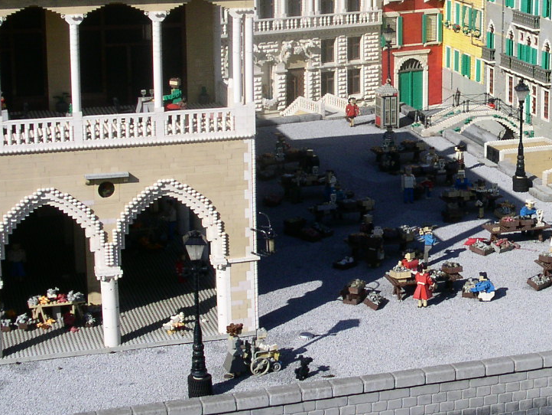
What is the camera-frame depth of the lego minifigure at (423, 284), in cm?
289.1
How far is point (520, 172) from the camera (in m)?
3.857
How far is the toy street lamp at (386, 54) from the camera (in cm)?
501.0
